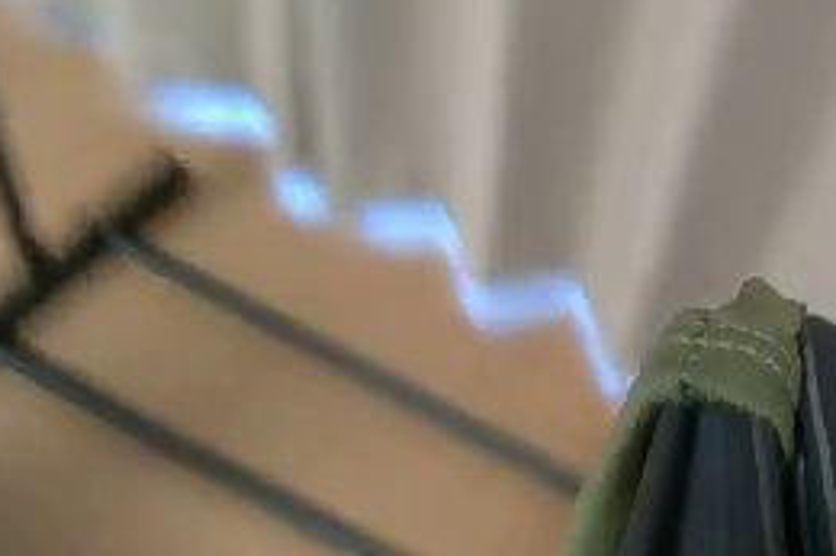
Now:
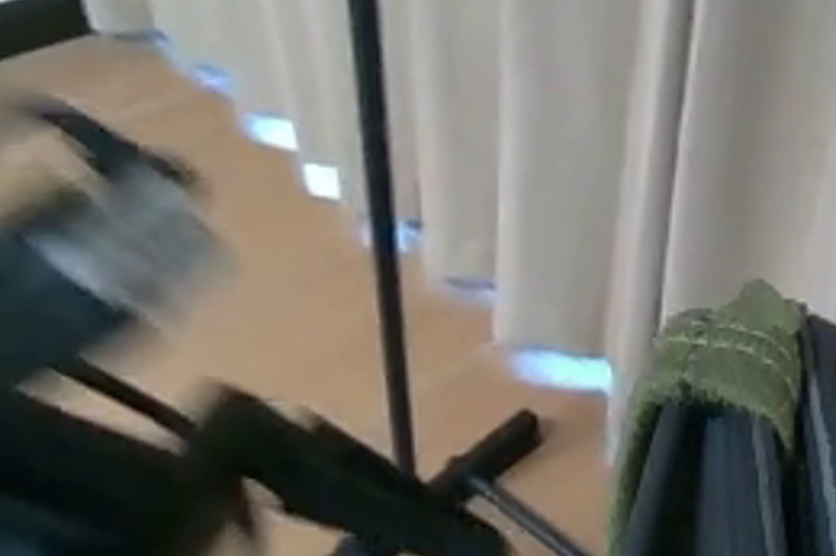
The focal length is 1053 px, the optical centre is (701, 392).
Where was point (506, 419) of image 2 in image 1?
[137, 159]
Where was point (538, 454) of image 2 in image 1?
[188, 203]
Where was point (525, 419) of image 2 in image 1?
[166, 163]
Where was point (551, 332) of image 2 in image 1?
[176, 46]
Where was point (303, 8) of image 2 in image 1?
out of view
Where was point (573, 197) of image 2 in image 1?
out of view
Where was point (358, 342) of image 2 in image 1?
out of view
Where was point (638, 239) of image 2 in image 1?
out of view
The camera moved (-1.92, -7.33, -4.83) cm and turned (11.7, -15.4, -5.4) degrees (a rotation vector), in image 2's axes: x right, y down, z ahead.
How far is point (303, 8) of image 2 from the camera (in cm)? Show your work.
In image 1: out of view, so can't triangulate
Depth by eye ≈ 111.3 cm
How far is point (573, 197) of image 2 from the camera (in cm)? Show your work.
In image 1: out of view, so can't triangulate
Depth by eye ≈ 99.1 cm
